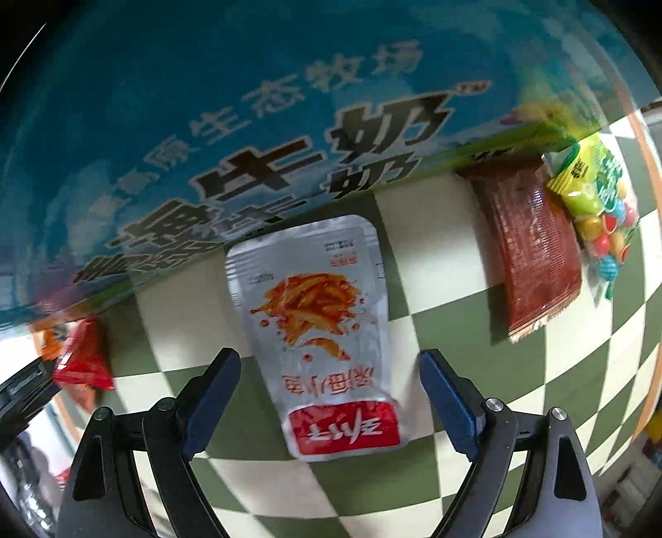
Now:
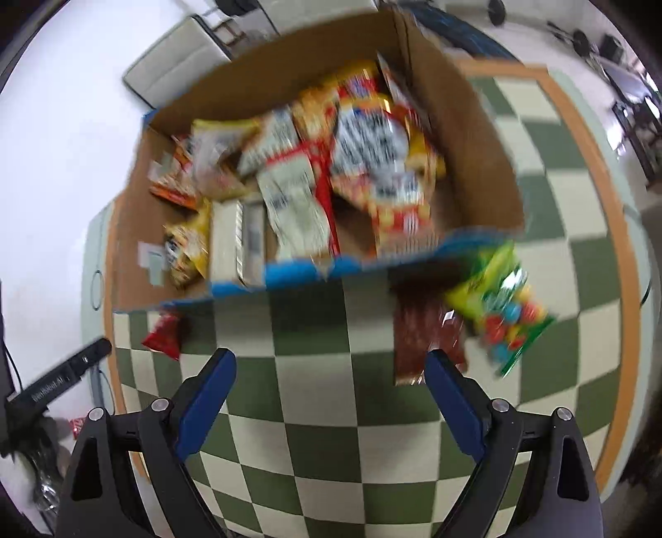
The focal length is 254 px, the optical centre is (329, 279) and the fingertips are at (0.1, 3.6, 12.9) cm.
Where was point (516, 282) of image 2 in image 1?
[614, 168]
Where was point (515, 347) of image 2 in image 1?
[624, 259]
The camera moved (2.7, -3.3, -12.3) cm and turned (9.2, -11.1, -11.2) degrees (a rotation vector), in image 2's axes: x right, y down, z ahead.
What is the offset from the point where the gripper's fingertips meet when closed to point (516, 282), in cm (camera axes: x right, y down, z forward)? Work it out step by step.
Same point in image 1: (614, 168)
Lens distortion: too large to triangulate
Estimated depth ≈ 18.1 cm
Right of the camera ≈ 16.6 cm
Down from the camera ≈ 0.2 cm
Offset = (right, down, depth) − fingertips = (16.6, 0.2, 18.1) − (0.1, 3.6, 12.9) = (16.5, -3.4, 5.2) cm
Between the fingers? no
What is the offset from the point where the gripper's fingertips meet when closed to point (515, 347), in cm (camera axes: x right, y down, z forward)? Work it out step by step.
Same point in image 1: (624, 259)
Lens distortion: too large to triangulate
Estimated depth ≈ 17.8 cm
Right of the camera ≈ 16.8 cm
Down from the camera ≈ 6.2 cm
Offset = (right, down, depth) − fingertips = (16.8, 6.2, 17.8) − (0.1, 3.6, 12.9) = (16.7, 2.6, 4.9) cm
Between the fingers? no
